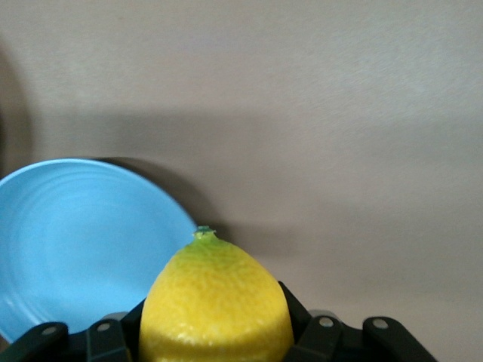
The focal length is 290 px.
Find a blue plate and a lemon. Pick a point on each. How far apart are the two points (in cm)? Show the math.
Blue plate: at (91, 231), depth ≈ 23.9 cm
Lemon: at (215, 307), depth ≈ 9.4 cm
Offset across the image ≈ 11.6 cm
Depth offset = 23.9 − 9.4 = 14.5 cm
Total distance = √(offset across the image² + depth offset²) = √(11.6² + 14.5²) = 18.6 cm
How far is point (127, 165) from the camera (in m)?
0.229
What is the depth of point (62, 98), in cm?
21.8
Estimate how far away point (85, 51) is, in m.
0.209
